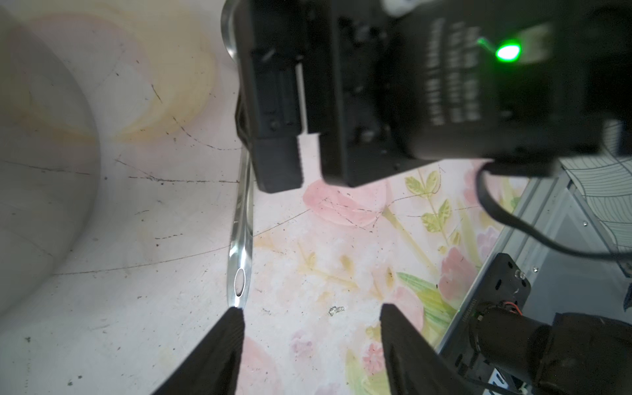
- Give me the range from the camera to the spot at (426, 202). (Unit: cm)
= 29.1
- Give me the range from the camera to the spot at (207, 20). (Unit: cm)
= 22.5
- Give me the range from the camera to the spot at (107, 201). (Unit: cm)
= 18.5
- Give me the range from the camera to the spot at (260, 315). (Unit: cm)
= 21.4
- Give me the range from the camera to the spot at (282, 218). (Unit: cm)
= 23.0
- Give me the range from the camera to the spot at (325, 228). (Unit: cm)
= 24.3
